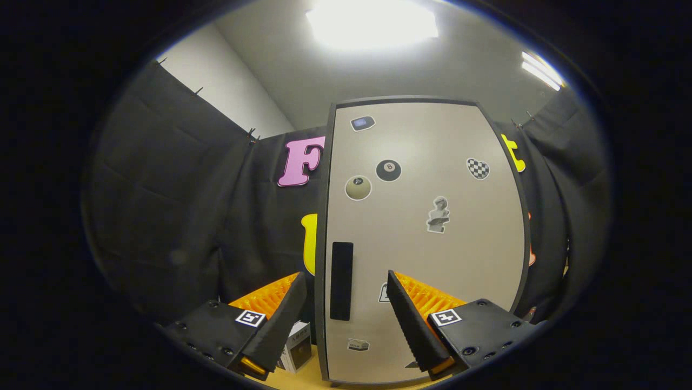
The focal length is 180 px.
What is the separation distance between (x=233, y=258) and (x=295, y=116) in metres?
2.342

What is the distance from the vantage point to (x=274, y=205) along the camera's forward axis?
838 mm

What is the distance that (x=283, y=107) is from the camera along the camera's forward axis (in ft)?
6.834

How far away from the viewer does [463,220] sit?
0.237 m

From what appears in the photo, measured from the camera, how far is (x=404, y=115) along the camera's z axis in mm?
321

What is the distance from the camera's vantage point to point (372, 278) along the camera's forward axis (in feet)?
0.805

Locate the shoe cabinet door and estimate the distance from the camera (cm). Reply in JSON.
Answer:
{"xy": [432, 254], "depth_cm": 23.6}

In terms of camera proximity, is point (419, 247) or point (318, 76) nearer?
point (419, 247)

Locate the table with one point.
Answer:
(303, 379)

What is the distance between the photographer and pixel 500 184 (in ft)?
0.758

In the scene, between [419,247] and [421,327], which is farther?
[419,247]

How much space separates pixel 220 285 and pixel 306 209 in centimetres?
78.2

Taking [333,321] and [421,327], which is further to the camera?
[333,321]

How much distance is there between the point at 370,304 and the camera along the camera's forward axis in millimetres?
232

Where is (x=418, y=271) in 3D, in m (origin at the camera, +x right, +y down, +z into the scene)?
(0.101, 0.119, 0.233)

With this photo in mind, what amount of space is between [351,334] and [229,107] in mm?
2071

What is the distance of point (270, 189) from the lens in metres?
0.878

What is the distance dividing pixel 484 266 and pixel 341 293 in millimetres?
230

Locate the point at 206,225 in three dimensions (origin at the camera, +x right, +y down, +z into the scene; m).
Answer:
(-0.860, 0.157, 0.790)
